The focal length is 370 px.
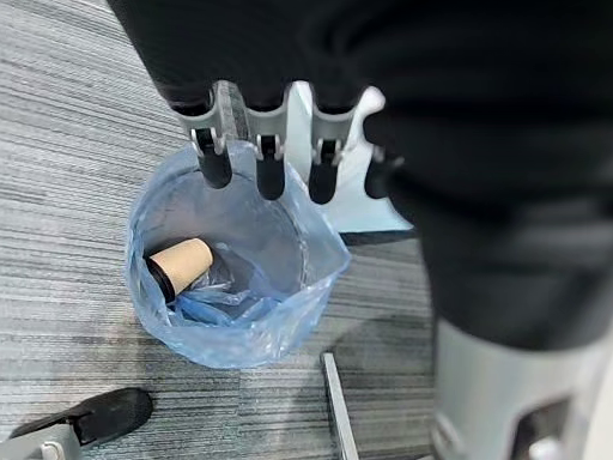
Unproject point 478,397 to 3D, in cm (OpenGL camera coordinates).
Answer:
(3.2, -3.1, -6.7)

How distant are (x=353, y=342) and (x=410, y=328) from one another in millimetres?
153

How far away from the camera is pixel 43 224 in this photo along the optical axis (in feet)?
1.87

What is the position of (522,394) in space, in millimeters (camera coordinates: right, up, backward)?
(38, -29, -63)

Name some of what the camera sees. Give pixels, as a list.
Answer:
- cardboard tube (177,267)

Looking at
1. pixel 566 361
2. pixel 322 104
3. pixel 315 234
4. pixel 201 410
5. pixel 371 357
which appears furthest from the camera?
pixel 371 357

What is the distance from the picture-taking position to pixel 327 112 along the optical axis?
0.423 ft

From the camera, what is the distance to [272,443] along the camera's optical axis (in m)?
0.62

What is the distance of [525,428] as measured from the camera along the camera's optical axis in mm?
63

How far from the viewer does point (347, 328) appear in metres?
0.73

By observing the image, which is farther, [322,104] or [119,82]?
[119,82]

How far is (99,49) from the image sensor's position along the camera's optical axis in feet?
2.19

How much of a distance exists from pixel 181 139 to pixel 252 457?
55.5 centimetres

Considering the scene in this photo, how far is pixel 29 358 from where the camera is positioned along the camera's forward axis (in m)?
0.52

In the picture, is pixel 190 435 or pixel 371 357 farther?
pixel 371 357

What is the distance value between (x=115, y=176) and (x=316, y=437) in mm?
560

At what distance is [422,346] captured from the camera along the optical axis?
80.8 centimetres

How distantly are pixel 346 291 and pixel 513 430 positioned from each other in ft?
2.29
